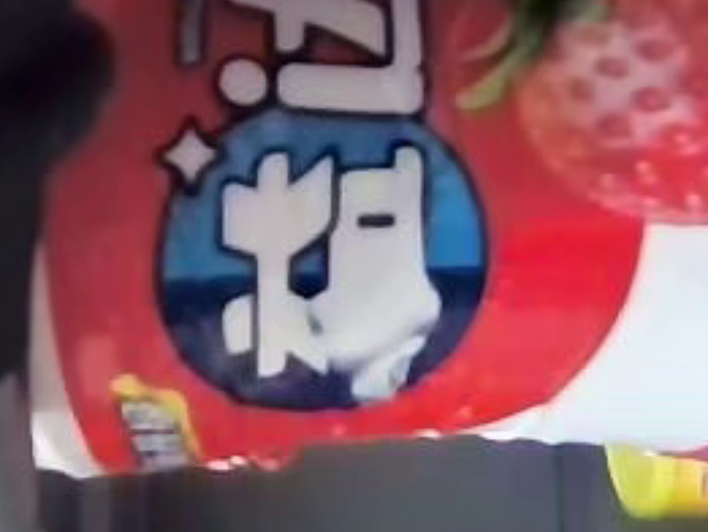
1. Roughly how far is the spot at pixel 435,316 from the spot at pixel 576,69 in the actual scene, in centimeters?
2.9 centimeters.
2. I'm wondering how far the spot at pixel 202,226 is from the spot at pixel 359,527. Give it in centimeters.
49.3 centimeters.
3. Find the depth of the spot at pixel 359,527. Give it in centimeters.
53.9 centimeters.
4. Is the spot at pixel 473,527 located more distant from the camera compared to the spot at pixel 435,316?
Yep.
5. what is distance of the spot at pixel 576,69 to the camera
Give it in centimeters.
8.9 centimeters.
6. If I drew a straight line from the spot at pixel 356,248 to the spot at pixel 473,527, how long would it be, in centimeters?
49.6 centimeters.
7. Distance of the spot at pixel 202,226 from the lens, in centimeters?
7.8 centimeters.
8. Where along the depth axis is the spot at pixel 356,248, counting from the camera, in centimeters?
8.2 centimeters.
